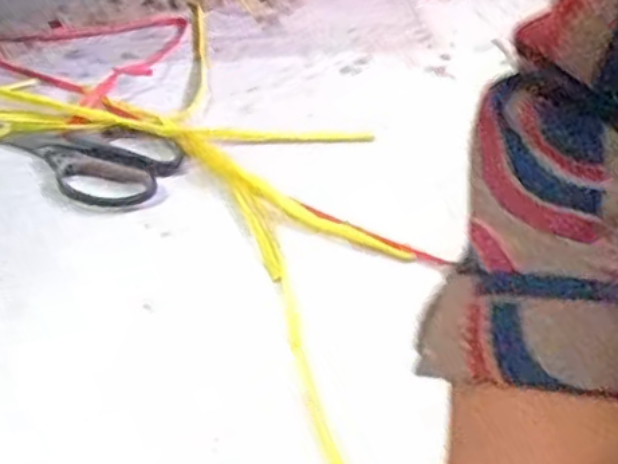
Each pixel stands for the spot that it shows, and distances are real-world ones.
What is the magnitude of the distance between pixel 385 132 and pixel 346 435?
30.0 centimetres

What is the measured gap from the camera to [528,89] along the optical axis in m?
0.242

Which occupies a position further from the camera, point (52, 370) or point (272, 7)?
point (272, 7)

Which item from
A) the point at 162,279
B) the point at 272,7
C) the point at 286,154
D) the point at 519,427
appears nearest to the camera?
the point at 519,427

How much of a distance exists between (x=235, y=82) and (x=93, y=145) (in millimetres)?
155

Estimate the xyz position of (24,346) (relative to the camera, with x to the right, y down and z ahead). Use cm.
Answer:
(-16.9, 6.8, 49.6)

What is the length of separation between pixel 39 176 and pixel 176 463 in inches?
10.16

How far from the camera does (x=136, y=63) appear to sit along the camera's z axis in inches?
28.36

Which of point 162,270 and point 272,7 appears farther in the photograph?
point 272,7

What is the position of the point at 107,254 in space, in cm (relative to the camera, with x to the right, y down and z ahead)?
(-13.2, 1.5, 54.9)

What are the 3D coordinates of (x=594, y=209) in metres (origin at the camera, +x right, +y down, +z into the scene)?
(0.075, -0.006, 0.226)

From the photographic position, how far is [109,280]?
0.533 m

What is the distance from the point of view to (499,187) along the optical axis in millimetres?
243

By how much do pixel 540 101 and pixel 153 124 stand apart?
0.447 metres

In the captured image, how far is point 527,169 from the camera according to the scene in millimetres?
239

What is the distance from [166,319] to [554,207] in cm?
32.8

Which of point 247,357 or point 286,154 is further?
point 286,154

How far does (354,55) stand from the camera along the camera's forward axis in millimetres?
788

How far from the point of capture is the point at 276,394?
0.475 meters

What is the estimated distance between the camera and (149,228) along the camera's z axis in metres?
0.570

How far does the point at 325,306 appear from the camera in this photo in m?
0.537

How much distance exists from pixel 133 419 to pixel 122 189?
190 millimetres

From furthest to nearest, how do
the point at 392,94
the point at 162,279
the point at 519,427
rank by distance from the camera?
the point at 392,94 > the point at 162,279 > the point at 519,427
